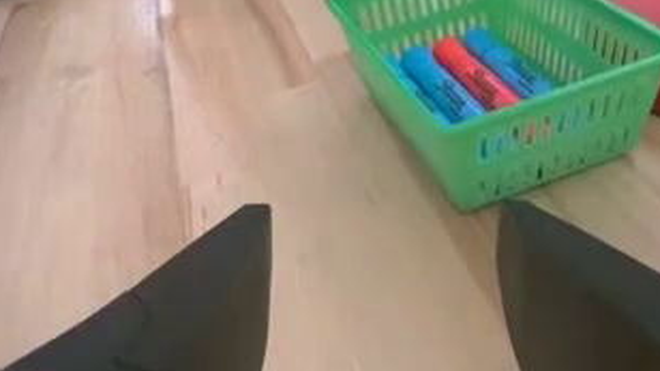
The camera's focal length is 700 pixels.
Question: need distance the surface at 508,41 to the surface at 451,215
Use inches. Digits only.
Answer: 5.5

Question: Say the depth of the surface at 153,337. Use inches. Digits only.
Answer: 2.5

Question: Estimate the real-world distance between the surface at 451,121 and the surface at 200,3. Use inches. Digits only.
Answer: 11.6

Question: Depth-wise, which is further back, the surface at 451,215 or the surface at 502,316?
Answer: surface at 451,215

